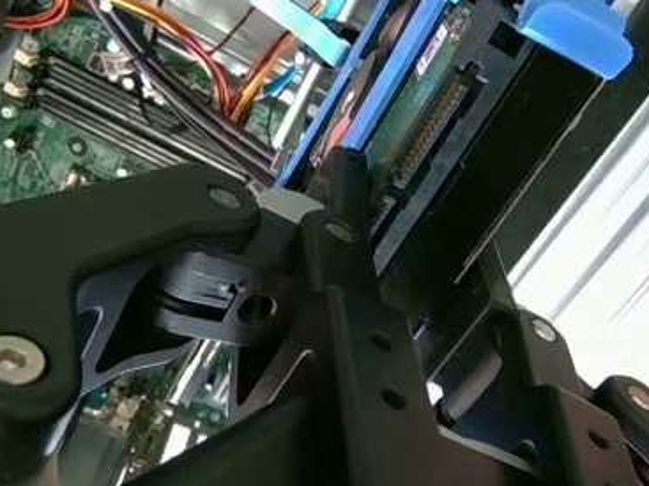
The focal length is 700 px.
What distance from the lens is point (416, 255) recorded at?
0.14 meters

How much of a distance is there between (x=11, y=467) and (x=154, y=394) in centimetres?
46.1

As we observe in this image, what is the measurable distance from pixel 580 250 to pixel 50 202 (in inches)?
16.63

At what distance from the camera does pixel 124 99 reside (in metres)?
0.41

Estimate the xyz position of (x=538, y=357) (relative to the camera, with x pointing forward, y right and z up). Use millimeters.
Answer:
(113, 35, -19)

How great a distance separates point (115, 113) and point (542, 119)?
33.4cm

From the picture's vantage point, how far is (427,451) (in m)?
0.08

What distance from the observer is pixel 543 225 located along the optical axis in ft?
0.85

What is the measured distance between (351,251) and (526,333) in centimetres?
3.4

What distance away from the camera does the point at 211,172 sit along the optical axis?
0.12 meters

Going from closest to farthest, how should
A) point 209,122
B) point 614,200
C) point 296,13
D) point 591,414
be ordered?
point 591,414 < point 296,13 < point 209,122 < point 614,200

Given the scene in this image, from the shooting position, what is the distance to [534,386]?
0.344ft

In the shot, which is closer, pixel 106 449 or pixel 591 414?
pixel 591 414

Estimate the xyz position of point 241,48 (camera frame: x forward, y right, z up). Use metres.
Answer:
(0.410, -0.048, 0.112)

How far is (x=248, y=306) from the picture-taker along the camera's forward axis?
0.12m

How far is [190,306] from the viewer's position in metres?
0.11

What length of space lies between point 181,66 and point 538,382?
330 millimetres

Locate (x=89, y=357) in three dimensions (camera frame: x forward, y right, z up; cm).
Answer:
(9.4, -3.2, -1.5)

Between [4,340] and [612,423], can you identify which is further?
[612,423]

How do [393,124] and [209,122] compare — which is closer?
[393,124]

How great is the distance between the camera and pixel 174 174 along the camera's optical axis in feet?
0.36

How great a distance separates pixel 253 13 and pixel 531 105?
30.8 cm

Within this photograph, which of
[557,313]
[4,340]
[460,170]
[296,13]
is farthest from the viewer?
[557,313]
